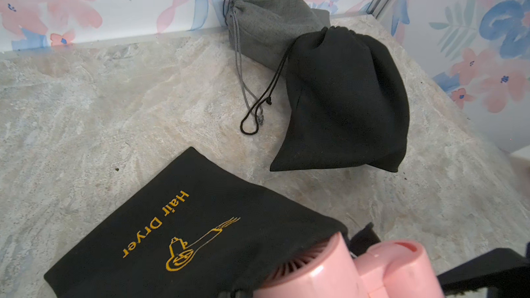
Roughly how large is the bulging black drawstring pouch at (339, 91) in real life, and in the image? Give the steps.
Real size ≈ 17.1 cm
Edge pixels: (339, 167), (340, 27)
Apparent size = sqrt((340 - 339)^2 + (167 - 27)^2) = 140 px
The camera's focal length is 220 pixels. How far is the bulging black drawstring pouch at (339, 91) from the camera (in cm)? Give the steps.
Depth = focal length * real size / apparent size = 220 * 17.1 / 140 = 26.9 cm
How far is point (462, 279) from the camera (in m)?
0.135
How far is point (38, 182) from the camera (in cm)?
26.6
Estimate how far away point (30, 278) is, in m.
0.226
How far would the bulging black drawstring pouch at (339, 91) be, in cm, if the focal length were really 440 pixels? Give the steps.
Depth = focal length * real size / apparent size = 440 * 17.1 / 140 = 53.7 cm
